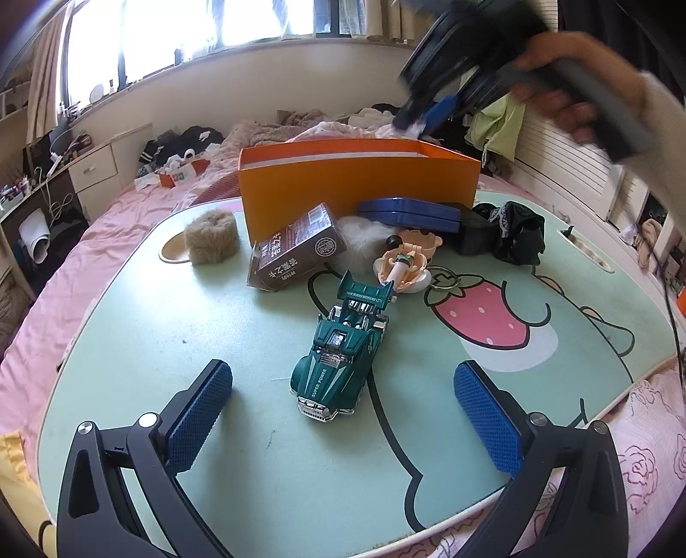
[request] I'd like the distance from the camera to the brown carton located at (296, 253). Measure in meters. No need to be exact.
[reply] Around 0.15 meters.
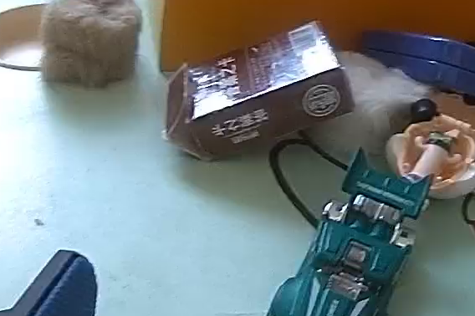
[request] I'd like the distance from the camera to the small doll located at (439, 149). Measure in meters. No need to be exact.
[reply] Around 0.18 meters.
